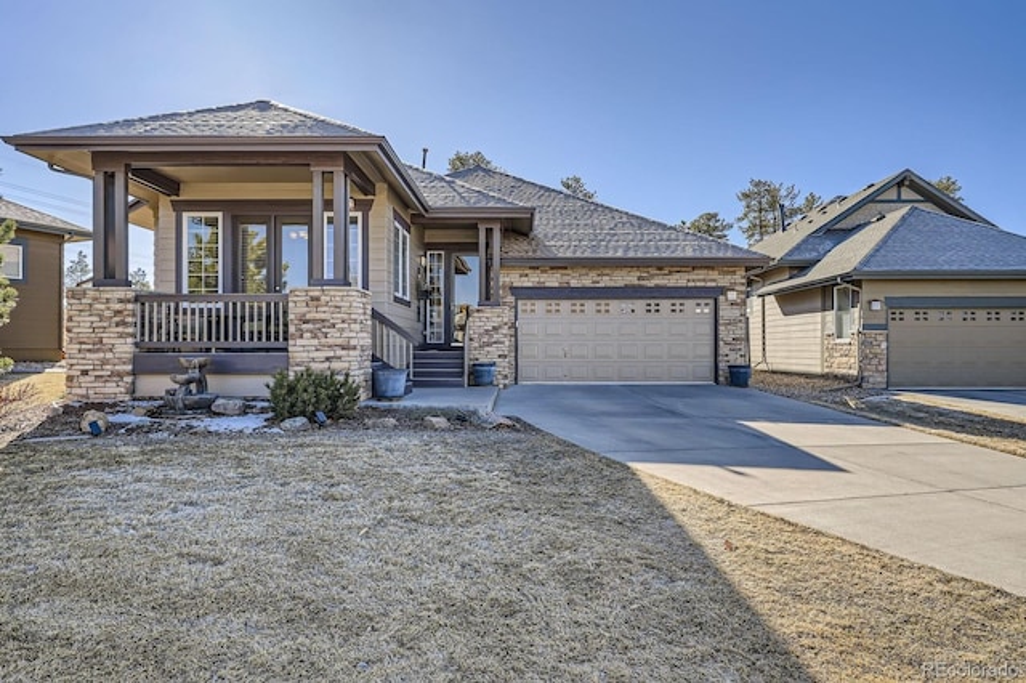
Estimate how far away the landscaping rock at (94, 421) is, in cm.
662.3
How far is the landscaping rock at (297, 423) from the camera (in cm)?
683.2
